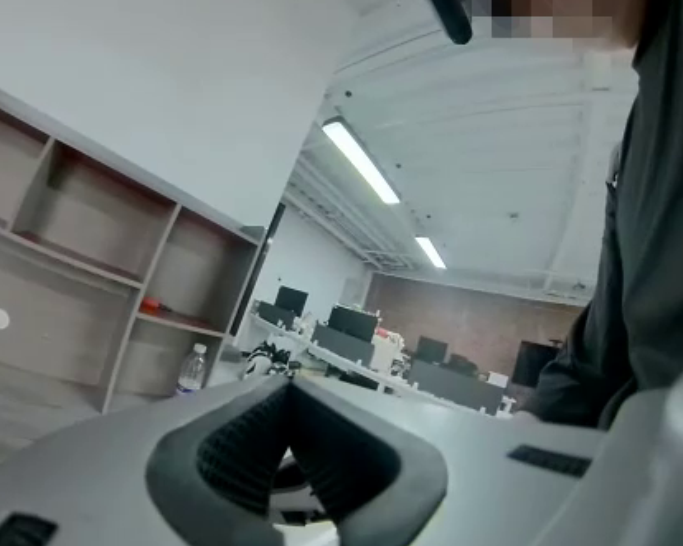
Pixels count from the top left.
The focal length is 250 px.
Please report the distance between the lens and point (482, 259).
451.1 cm
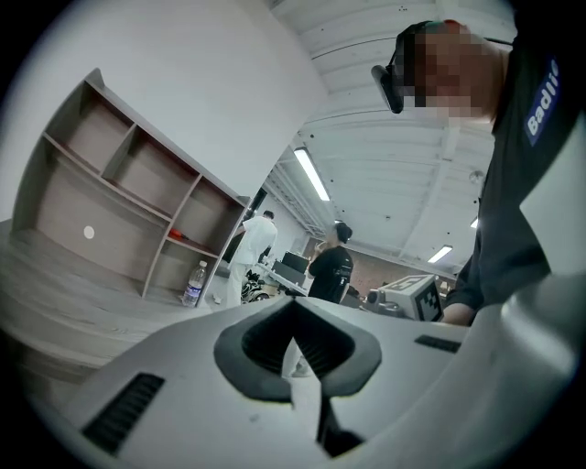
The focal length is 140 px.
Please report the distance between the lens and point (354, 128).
141.6 cm
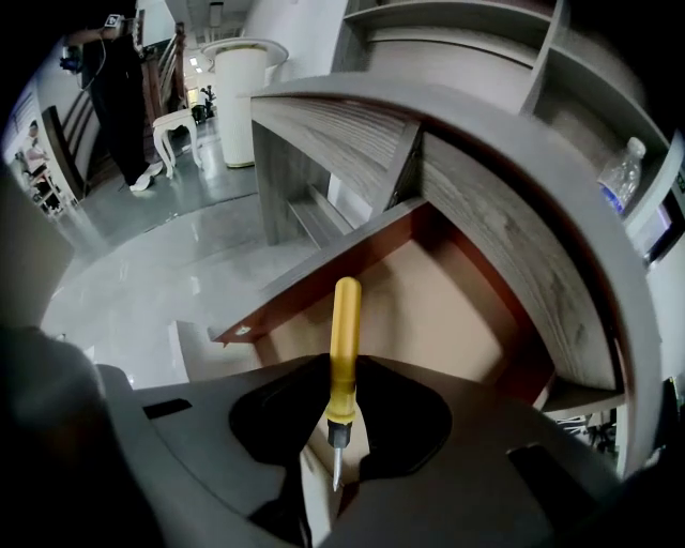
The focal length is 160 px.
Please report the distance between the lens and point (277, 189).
63.3 cm
